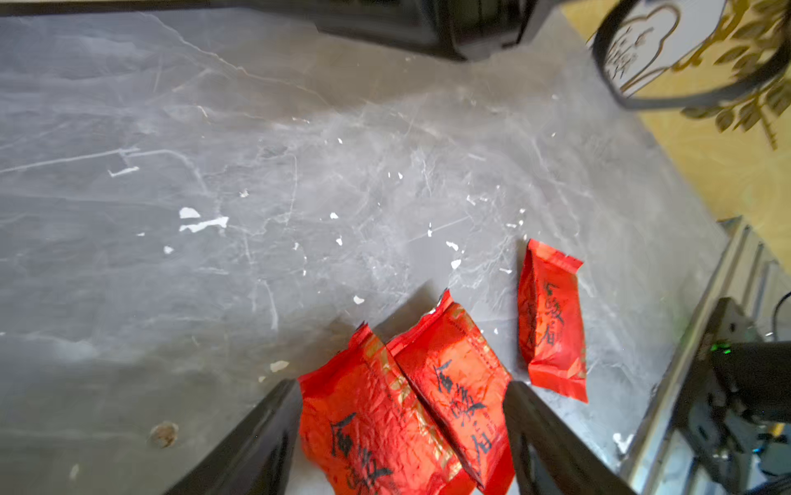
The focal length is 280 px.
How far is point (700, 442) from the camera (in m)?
0.224
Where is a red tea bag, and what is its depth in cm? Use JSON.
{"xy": [550, 315], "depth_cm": 20.3}
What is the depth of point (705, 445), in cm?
22.4
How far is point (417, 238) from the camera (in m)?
0.208
